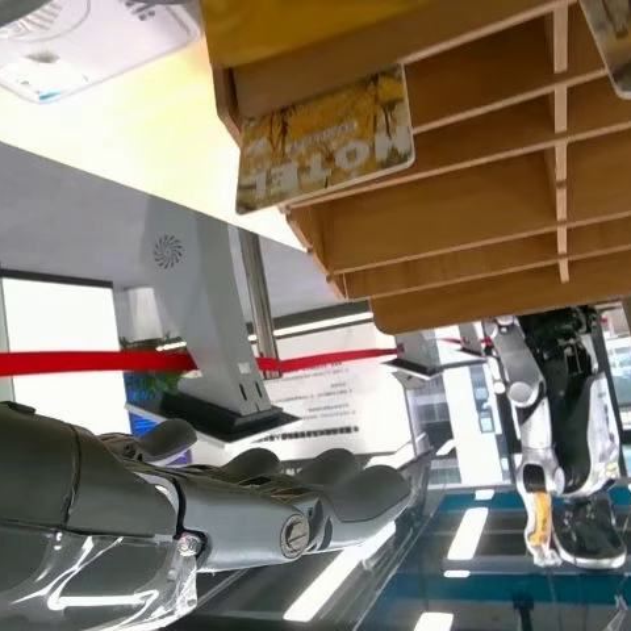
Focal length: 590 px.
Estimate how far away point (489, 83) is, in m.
0.192
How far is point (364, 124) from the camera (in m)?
0.173
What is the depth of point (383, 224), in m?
0.269
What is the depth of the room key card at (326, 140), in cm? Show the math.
Real span ≈ 5.5 cm
Opposite edges: (238, 167), (409, 115)
Span in pixels = √((409 − 238)² + (167 − 115)²) = 179 px
Depth = focal length × real span ÷ span in pixels = 590 × 5.5 ÷ 179 = 18.1 cm
